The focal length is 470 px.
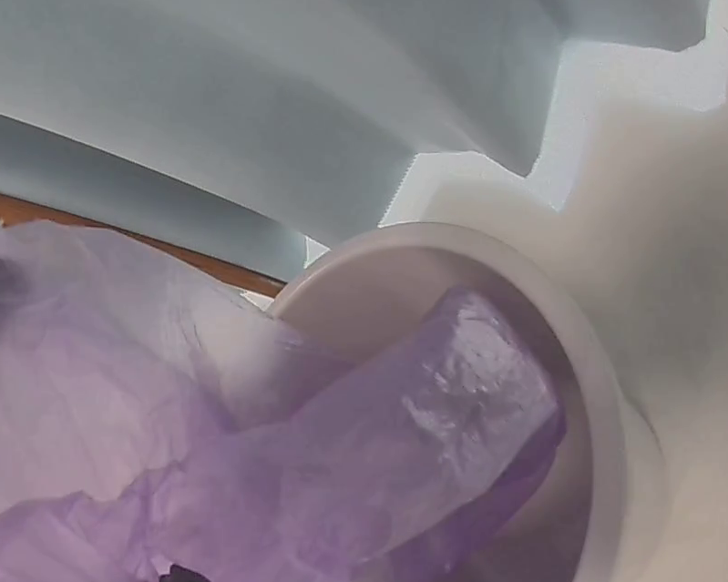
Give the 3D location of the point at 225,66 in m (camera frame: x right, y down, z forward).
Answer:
(-0.103, -0.189, 0.372)

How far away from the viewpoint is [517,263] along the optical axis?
182mm

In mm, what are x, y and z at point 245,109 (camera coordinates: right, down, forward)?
(-95, -162, 404)

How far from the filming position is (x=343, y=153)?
1.592 feet

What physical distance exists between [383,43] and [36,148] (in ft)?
1.06

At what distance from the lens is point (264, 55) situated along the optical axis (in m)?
0.38

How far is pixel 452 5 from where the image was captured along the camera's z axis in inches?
14.81

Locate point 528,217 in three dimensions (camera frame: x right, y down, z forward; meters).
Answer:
(0.170, -0.075, 0.510)

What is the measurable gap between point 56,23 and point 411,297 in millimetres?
311

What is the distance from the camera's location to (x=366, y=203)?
53.5 centimetres

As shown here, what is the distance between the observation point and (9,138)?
350mm

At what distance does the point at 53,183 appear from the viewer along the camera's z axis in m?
0.40

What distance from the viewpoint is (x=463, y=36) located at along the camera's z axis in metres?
0.39

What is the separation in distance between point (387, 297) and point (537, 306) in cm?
10.9

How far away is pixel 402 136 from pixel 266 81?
15.8 centimetres

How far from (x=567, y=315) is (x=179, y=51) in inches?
13.12

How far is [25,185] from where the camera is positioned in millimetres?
376

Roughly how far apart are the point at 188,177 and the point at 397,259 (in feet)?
0.83
